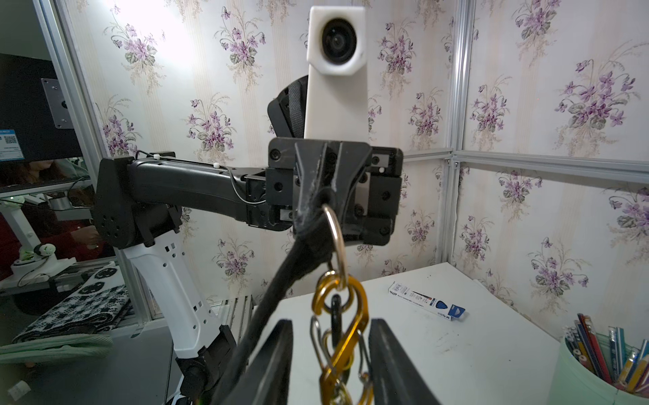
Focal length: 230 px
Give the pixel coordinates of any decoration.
(340, 316)
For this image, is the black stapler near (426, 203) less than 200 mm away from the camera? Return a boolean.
No black stapler visible
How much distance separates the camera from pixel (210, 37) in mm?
564 mm
